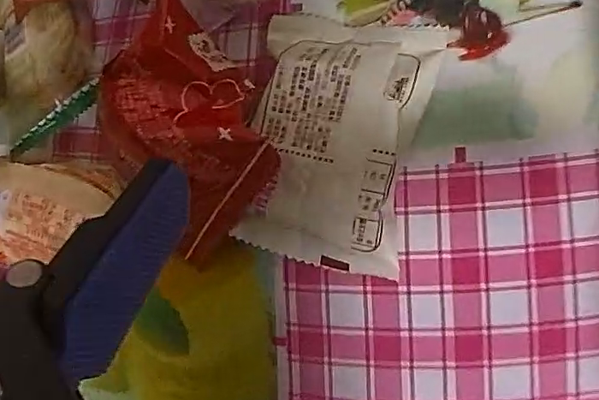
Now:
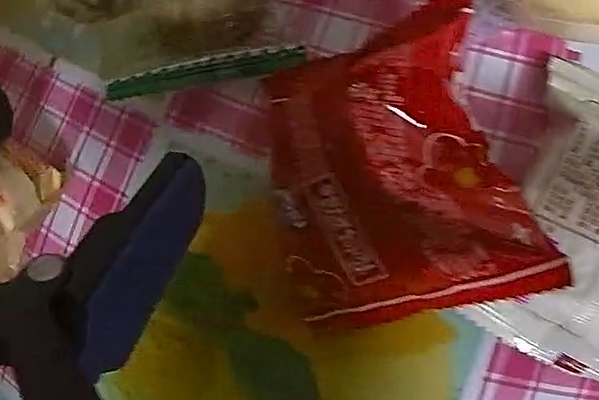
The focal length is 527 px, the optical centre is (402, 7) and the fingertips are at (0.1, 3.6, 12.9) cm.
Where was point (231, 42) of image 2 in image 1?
[74, 87]
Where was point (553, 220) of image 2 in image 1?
[273, 146]
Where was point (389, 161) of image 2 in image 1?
[141, 131]
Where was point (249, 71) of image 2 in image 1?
[87, 103]
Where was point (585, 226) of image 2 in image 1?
[298, 145]
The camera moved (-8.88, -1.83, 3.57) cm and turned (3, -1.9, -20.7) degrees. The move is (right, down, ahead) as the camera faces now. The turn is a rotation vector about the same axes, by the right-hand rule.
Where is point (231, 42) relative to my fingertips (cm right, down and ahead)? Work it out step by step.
In image 1: (74, 87)
Lens distortion: too large to triangulate
Depth ~ 16.1 cm
Right of the camera ~ -5.4 cm
Down from the camera ~ 1.1 cm
From the fingertips = (right, down, depth) - fingertips = (-5.4, 1.1, 16.1) - (0.1, 3.6, 12.9) = (-5.5, -2.5, 3.2) cm
If I closed now, would that point be between the fingertips? no
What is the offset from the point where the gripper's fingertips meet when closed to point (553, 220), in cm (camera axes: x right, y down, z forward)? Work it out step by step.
In image 1: (273, 146)
Lens distortion: too large to triangulate
Depth ~ 12.2 cm
Right of the camera ~ 3.8 cm
Down from the camera ~ 5.4 cm
From the fingertips = (right, down, depth) - fingertips = (3.8, 5.4, 12.2) - (0.1, 3.6, 12.9) = (3.7, 1.8, -0.7) cm
If I closed now, would that point be between the fingertips? maybe
